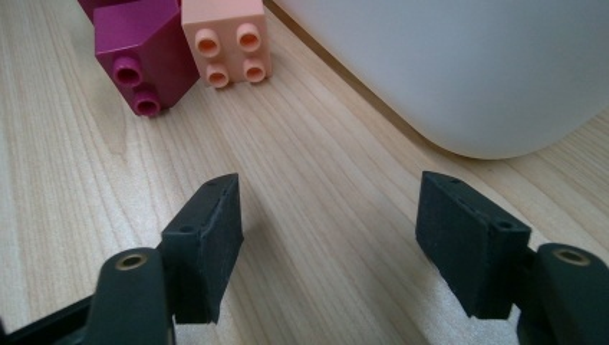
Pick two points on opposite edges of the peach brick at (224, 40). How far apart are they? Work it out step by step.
Actual span: about 3.1 cm
Opposite edges: (188, 45), (267, 35)
Span in pixels = sqrt((267 - 188)^2 + (45 - 35)^2) = 80 px
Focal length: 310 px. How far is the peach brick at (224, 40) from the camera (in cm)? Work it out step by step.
Distance = focal length * actual span / span in pixels = 310 * 3.1 / 80 = 12.0 cm
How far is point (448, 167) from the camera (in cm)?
12.1
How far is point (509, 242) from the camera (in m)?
0.061
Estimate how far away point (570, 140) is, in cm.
12.8
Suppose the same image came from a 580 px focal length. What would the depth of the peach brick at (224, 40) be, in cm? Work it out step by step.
Distance = focal length * actual span / span in pixels = 580 * 3.1 / 80 = 22.5 cm
